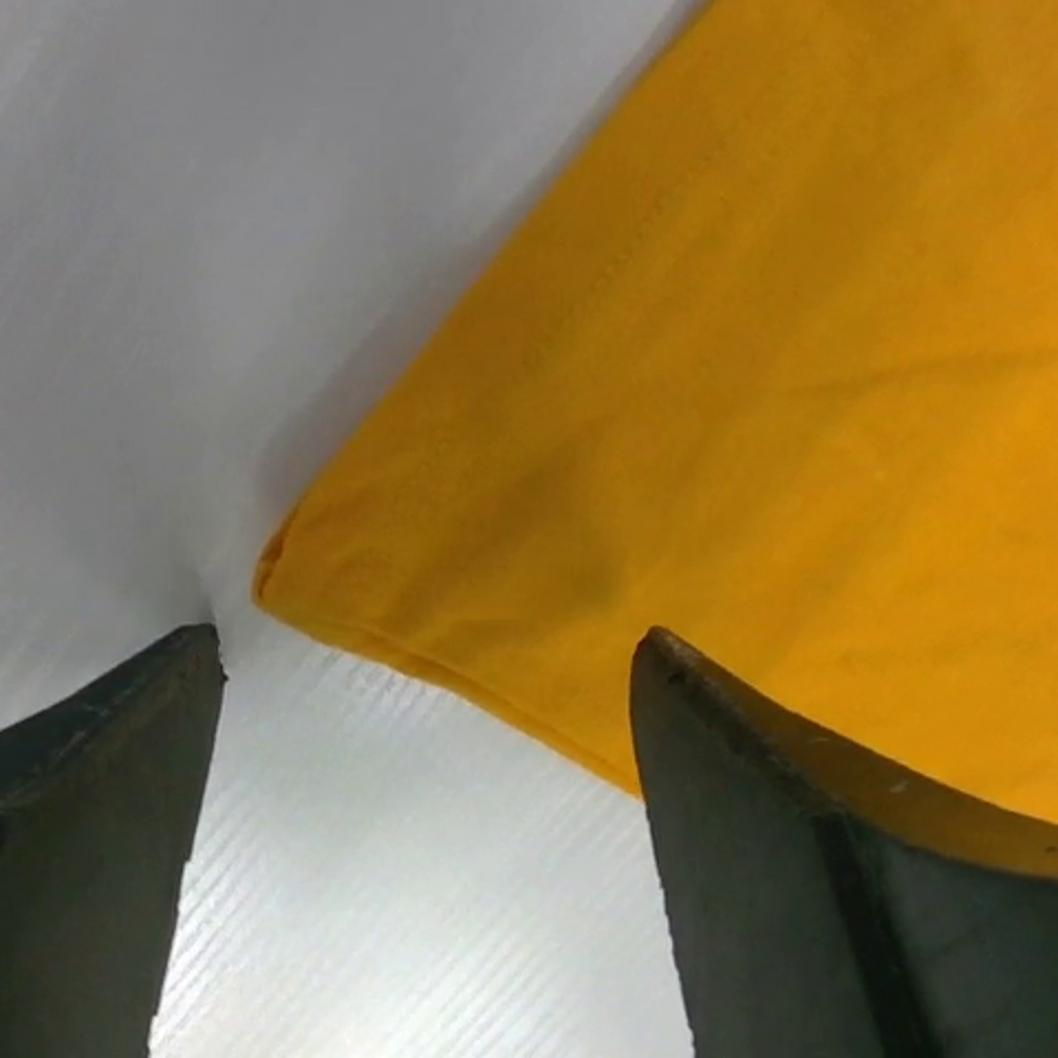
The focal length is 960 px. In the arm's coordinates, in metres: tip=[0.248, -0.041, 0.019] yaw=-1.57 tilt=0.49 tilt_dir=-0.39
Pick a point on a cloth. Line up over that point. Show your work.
Cloth: at (860, 402)
Where the gripper would land: (404, 629)
Gap right in the picture ~ 0.074 m
Gap up in the picture ~ 0.035 m
Picture right, in the arm's axes = (cos(yaw), sin(yaw)) = (cos(-1.57), sin(-1.57)) = (0.001, -1.000)
Picture up, in the arm's axes = (-sin(yaw), cos(yaw)) = (1.000, 0.001)
Move = gap right * picture right + gap up * picture up = 0.074 * (0.001, -1.000) + 0.035 * (1.000, 0.001) = (0.035, -0.074) m
New position = tip + move = (0.248, -0.041) + (0.035, -0.074) = (0.283, -0.115) m
Distance to move = sqrt(0.035**2 + (-0.074)**2) = 0.082 m
Already lined up (within 0.02 m)? 0.082 >= 0.02, so no
